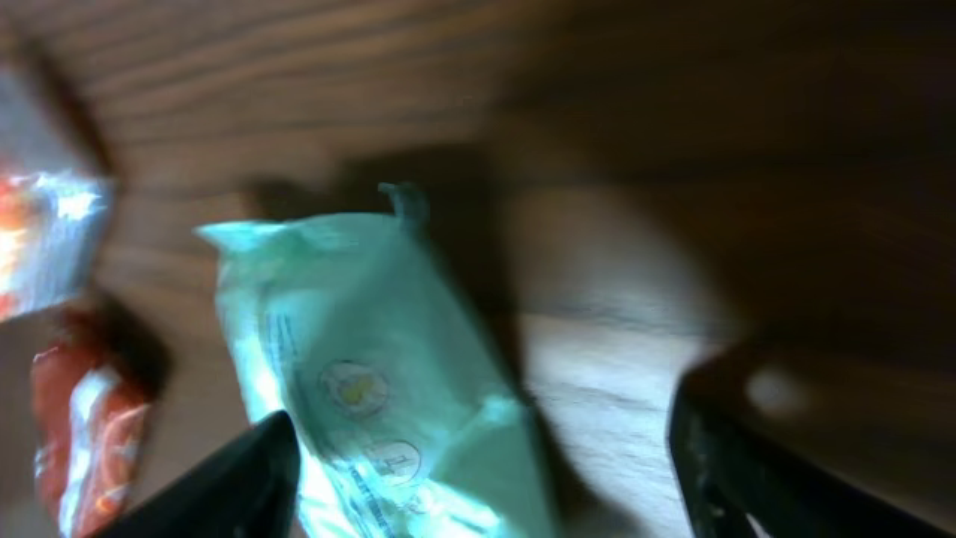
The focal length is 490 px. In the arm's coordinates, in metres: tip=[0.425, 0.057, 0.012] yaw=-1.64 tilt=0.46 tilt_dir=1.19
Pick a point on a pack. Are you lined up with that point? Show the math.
Pack: pixel (359, 372)
Spot straight below the gripper: (494, 417)
Offset right in the image ≈ -0.025 m
Offset up in the image ≈ 0.011 m
Image right, in the arm's axes = (cos(yaw), sin(yaw)) = (cos(-1.64), sin(-1.64)) = (-0.069, -0.998)
Image up, in the arm's axes = (-sin(yaw), cos(yaw)) = (0.998, -0.069)
Move = offset right × image right + offset up × image up = -0.025 × (-0.069, -0.998) + 0.011 × (0.998, -0.069) = (0.013, 0.024) m
Goal = tip + move = (0.425, 0.057) + (0.013, 0.024) = (0.438, 0.081) m
Length of the move = √(0.013² + 0.024²) = 0.027 m
Lined up (within 0.02 m)? 0.027 ≥ 0.02, so no
